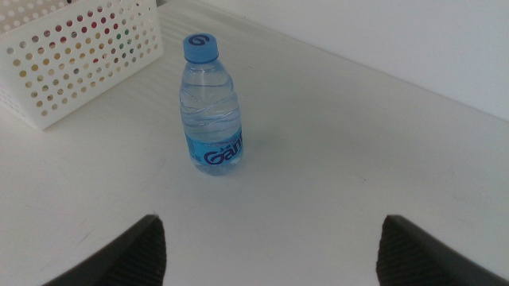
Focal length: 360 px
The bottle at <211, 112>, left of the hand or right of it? left
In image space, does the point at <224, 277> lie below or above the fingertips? below
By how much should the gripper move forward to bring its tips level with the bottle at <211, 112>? 0.245 metres
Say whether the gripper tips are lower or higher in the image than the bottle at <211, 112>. lower
